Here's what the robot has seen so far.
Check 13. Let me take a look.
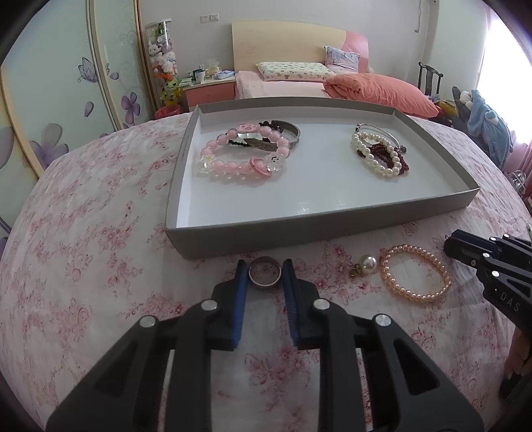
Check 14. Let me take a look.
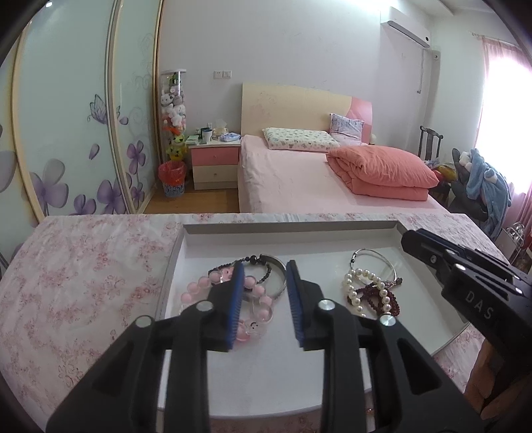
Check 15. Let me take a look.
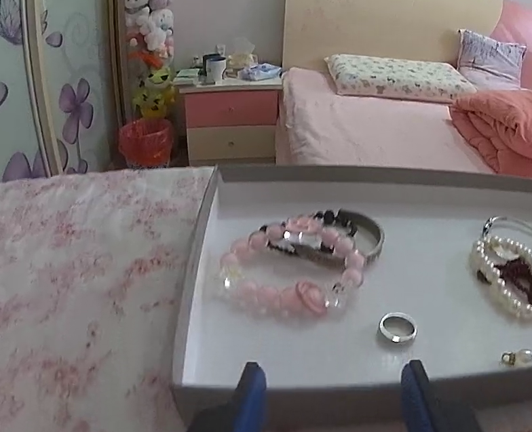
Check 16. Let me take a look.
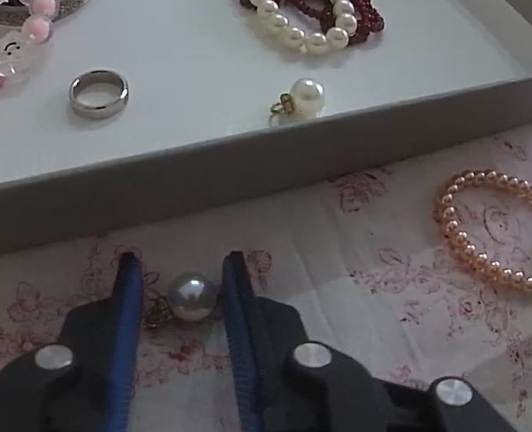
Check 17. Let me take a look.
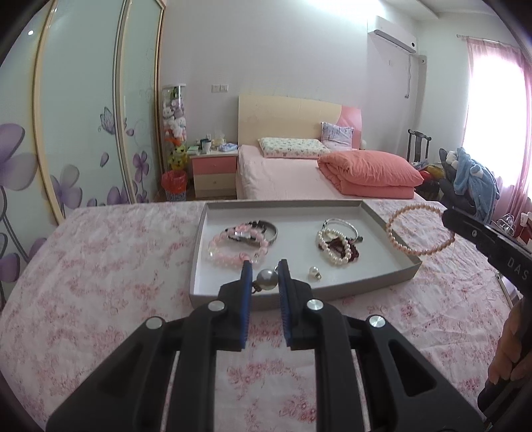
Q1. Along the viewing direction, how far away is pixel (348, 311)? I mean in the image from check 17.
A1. 21.8 centimetres

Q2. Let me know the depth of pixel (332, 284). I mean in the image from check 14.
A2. 21.9 centimetres

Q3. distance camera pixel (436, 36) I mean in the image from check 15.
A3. 196.7 centimetres

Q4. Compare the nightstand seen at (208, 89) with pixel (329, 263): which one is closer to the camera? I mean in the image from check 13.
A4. Pixel (329, 263)

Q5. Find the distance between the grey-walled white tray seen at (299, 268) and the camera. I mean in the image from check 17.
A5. 28.2 centimetres

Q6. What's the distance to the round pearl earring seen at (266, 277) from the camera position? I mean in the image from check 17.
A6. 12.0 centimetres

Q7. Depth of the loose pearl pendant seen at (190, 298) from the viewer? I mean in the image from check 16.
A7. 11.9 centimetres

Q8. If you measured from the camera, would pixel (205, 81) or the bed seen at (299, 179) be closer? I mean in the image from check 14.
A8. The bed seen at (299, 179)

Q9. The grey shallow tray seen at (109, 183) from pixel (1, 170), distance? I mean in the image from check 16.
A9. 5.7 centimetres

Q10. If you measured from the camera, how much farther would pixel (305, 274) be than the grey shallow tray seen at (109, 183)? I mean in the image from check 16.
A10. 2.7 centimetres

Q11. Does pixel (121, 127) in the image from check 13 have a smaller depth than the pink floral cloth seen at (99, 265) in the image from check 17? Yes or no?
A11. No

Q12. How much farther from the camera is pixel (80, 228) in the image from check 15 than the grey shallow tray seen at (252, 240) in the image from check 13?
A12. 19.9 centimetres

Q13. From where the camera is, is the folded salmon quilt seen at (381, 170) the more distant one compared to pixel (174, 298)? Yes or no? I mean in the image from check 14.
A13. Yes

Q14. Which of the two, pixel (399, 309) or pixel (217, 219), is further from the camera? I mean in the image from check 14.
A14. Pixel (217, 219)

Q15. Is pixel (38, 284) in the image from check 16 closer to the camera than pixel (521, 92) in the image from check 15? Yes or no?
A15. Yes

